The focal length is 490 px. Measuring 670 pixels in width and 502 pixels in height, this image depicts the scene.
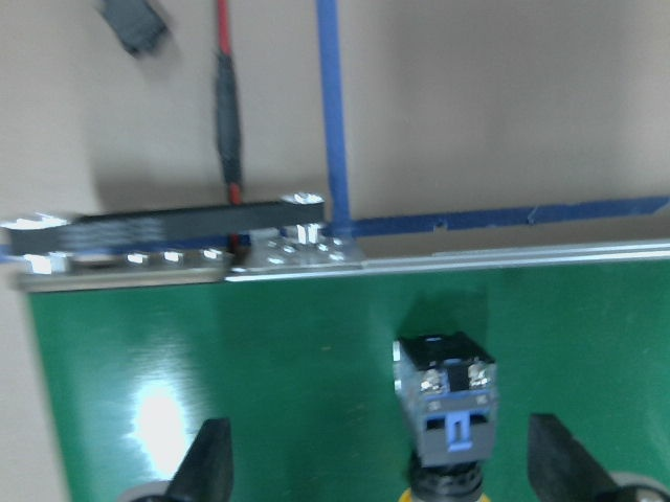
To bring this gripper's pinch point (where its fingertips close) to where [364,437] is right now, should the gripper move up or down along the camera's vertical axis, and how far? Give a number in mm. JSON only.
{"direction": "down", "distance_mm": 21}

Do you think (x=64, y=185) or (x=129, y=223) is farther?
(x=64, y=185)

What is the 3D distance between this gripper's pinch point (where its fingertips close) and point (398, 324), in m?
0.05

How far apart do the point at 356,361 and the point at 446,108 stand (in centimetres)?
13.8

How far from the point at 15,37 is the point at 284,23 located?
0.12 metres

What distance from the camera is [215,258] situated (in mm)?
191

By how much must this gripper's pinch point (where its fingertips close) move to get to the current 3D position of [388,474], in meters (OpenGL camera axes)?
(0.010, -0.039, -0.050)

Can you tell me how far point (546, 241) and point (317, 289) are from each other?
5.89 inches

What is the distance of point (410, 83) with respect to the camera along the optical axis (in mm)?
244

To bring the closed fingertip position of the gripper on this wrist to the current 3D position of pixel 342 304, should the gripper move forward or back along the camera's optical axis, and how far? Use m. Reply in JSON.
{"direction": "forward", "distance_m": 0.032}

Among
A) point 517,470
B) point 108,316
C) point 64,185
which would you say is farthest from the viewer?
point 64,185

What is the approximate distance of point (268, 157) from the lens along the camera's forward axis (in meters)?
0.24

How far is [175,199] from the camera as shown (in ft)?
0.81

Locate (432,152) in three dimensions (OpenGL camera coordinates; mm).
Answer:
(50, 53, -253)

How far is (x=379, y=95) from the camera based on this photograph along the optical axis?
0.24m

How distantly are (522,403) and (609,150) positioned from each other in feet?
0.49

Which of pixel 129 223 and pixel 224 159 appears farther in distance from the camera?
pixel 224 159

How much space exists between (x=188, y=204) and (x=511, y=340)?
6.54 inches

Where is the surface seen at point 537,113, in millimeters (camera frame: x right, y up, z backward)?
(105, 73, -254)

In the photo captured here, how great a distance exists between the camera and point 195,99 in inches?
9.28

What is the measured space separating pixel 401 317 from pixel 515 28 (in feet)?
0.53

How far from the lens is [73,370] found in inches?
7.38

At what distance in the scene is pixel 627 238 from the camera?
0.28 m

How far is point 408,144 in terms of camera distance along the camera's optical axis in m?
0.25

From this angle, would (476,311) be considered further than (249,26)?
No

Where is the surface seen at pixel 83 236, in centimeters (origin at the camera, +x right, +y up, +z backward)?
(-9.5, 0.6, -18.1)

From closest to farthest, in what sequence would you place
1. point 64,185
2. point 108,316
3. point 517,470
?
point 108,316
point 517,470
point 64,185
